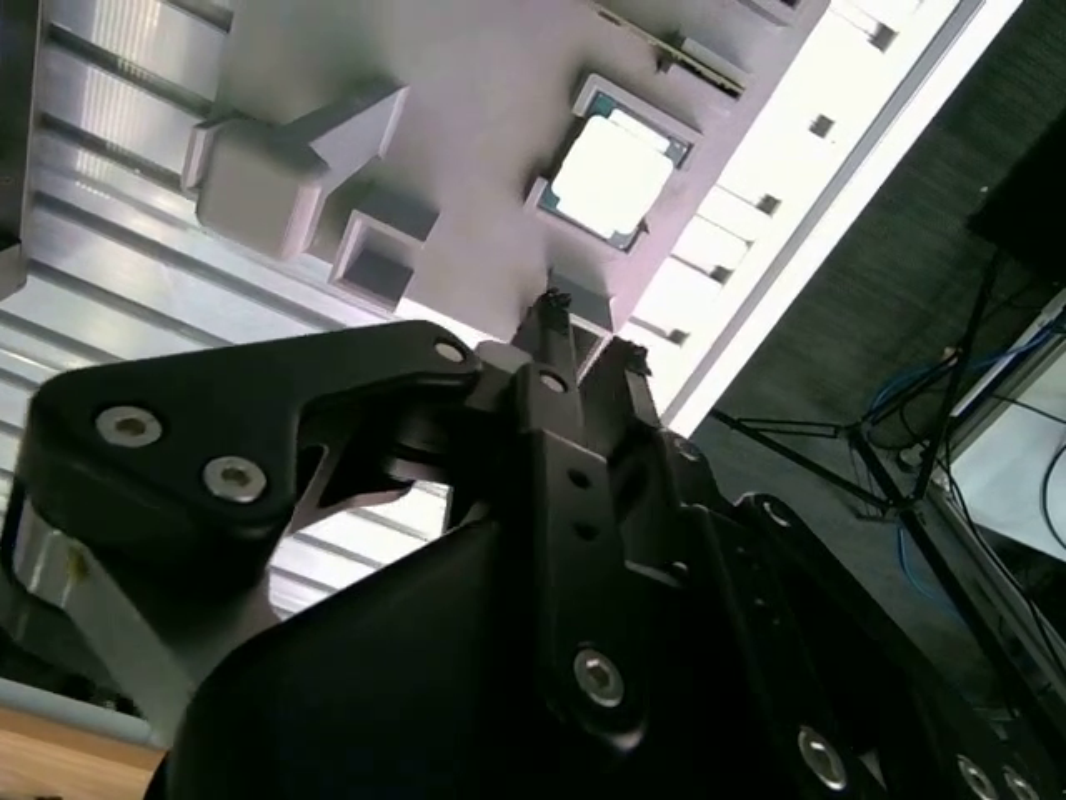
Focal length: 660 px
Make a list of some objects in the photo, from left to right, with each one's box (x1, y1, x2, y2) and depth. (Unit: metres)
gray plastic block: [182, 83, 408, 260], 0.173 m
gray plastic block: [548, 270, 613, 335], 0.314 m
black metal stand: [711, 253, 1066, 742], 1.038 m

